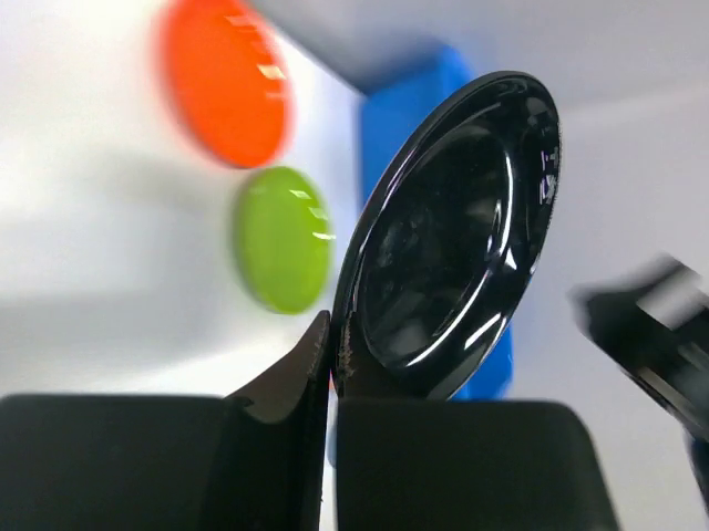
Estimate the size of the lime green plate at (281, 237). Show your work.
True span ≈ 14.6 cm
Edges: (259, 171), (305, 309)
Span in pixels = sqrt((305 - 259)^2 + (309 - 171)^2) = 145 px
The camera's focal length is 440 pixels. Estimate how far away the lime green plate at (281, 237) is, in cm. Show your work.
Depth = focal length * true span / span in pixels = 440 * 14.6 / 145 = 44.3 cm
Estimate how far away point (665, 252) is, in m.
0.74
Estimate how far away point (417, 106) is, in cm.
56.4
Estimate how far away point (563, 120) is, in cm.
81.1
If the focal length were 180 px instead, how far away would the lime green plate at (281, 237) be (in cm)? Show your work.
Depth = focal length * true span / span in pixels = 180 * 14.6 / 145 = 18.1 cm
